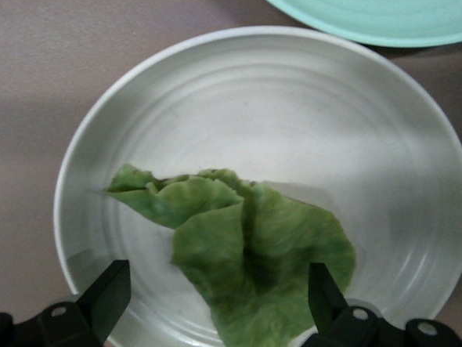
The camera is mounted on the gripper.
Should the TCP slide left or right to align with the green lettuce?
right
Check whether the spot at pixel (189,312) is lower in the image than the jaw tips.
yes
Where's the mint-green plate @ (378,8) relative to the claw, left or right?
right
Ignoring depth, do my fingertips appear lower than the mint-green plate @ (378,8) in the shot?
yes
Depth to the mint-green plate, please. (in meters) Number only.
0.126
